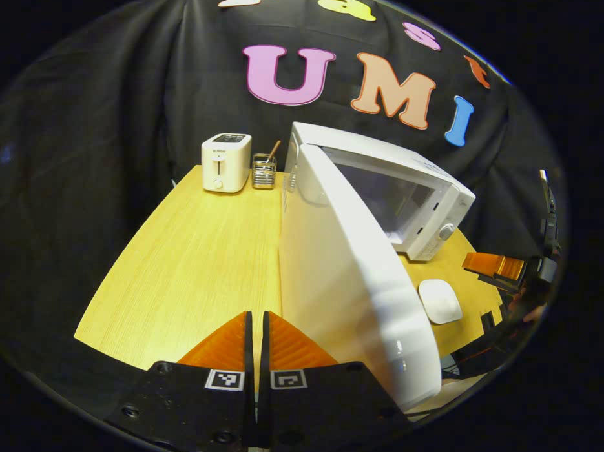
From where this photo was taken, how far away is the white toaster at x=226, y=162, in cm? The white toaster at x=226, y=162 sits about 51.1 cm away.
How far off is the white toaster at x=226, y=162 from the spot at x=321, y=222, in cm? roughly 44.1 cm
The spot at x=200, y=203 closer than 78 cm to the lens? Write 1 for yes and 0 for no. 1
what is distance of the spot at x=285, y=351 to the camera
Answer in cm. About 8.8 cm.
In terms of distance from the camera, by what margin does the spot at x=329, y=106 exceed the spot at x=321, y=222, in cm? Looks like 44.3 cm.
